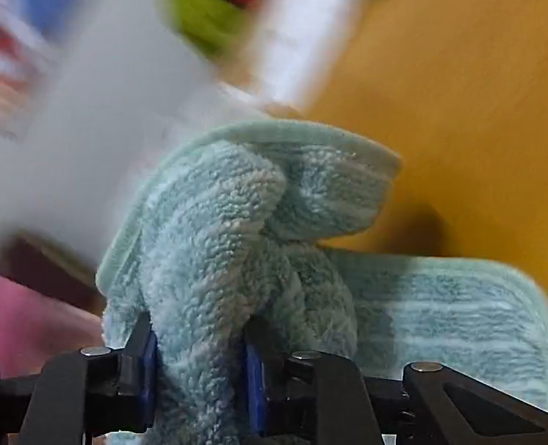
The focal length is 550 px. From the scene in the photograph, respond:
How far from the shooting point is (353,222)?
171mm

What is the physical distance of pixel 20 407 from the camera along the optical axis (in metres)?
0.079

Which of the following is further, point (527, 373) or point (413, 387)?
point (527, 373)

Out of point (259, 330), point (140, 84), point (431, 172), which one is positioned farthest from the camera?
point (140, 84)

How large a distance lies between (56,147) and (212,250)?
64.82 inches

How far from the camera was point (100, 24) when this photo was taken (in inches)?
58.12

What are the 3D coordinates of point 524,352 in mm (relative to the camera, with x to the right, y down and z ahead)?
(65, 33, 129)

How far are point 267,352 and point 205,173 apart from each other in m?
0.049

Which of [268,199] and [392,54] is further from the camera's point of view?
[392,54]

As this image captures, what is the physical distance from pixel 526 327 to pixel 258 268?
2.84 inches

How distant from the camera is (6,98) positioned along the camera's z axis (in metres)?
1.510

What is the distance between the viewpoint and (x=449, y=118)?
0.811 ft

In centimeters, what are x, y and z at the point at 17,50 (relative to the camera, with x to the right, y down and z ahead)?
(-75.6, -51.9, 145.7)

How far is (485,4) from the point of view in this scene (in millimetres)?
254

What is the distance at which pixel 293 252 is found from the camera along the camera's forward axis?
15.7 centimetres

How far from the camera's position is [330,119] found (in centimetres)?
37.0

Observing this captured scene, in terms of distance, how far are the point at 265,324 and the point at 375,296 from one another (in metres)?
0.053

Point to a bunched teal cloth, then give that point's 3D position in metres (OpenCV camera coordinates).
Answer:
(230, 259), at (-0.010, 0.008, 0.123)
